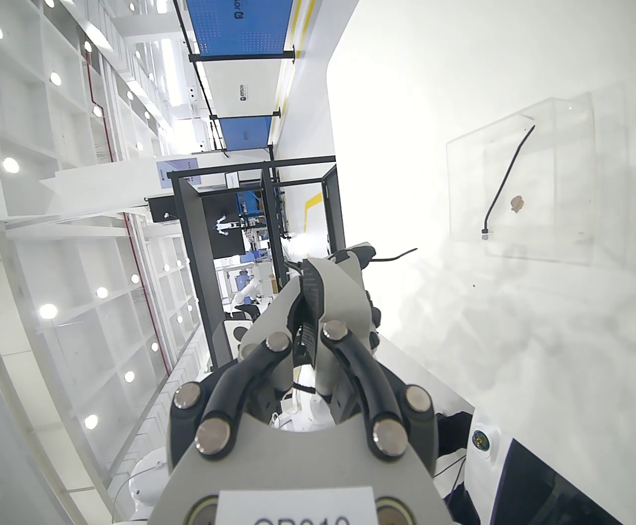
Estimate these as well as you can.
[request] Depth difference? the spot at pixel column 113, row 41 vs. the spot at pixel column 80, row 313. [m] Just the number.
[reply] 0.46
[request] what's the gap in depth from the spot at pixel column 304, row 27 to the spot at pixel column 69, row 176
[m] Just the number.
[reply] 0.55
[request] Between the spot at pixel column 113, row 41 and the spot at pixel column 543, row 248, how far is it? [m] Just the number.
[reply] 5.88
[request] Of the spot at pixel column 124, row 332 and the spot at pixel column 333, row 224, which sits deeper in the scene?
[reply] spot at pixel column 124, row 332
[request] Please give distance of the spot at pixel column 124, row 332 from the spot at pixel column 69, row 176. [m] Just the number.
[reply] 2.32
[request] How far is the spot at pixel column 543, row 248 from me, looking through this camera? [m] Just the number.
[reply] 0.19
